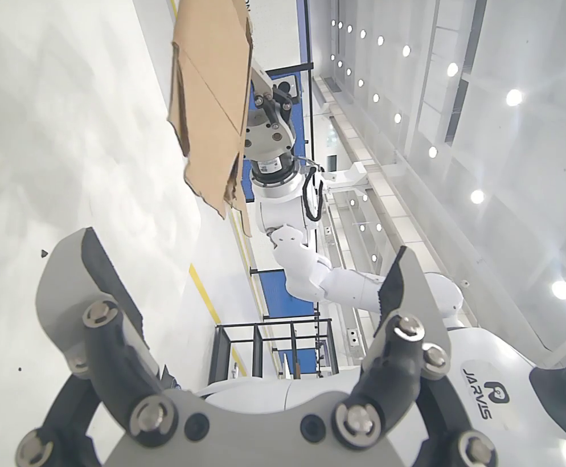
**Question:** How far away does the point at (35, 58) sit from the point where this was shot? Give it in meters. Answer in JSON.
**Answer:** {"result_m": 0.23}

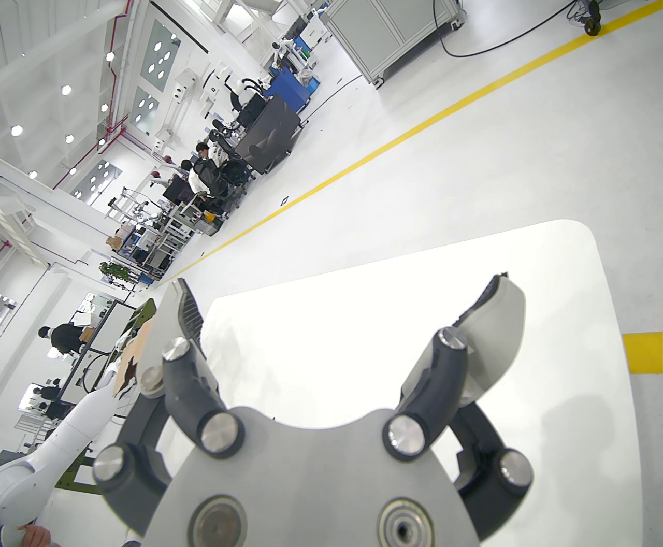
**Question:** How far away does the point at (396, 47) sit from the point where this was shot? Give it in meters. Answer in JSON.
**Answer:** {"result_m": 2.10}

